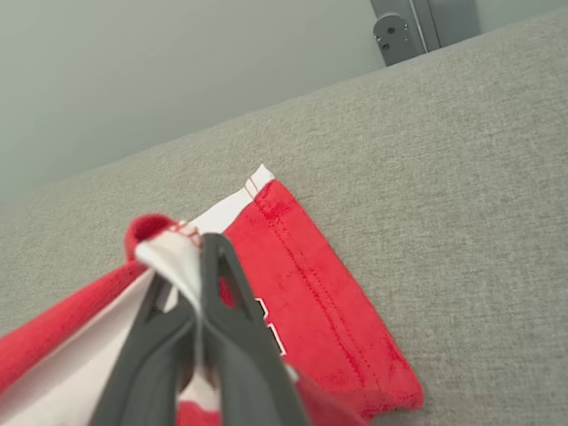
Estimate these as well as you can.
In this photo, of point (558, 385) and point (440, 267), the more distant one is point (440, 267).
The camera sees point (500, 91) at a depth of 0.266m.
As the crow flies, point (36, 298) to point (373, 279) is 0.237m.
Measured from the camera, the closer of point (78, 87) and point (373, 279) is point (373, 279).
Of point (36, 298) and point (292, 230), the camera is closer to point (292, 230).
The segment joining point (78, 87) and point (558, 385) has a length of 0.686m.
